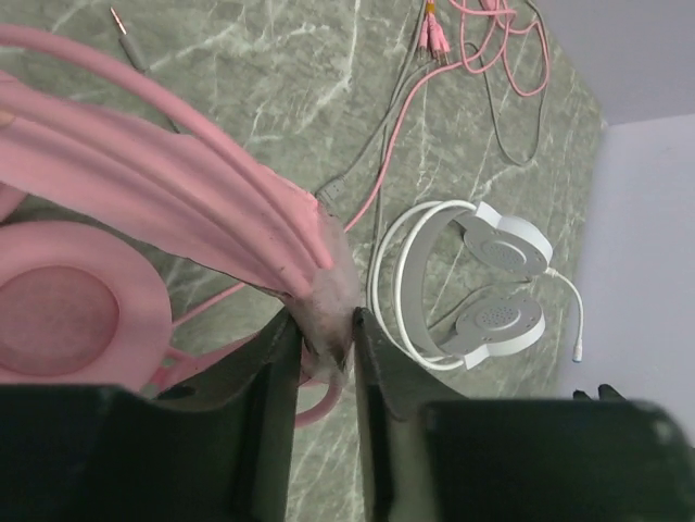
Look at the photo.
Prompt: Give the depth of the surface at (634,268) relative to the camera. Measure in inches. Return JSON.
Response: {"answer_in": 31.7}

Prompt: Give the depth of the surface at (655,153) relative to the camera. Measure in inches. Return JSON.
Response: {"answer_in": 32.1}

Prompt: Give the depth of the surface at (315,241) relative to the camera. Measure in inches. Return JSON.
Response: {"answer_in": 5.0}

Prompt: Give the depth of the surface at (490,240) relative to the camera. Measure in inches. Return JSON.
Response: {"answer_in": 19.2}

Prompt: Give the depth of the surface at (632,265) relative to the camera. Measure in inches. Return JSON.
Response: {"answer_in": 31.8}

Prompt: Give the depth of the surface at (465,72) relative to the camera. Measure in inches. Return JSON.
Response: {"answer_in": 19.7}

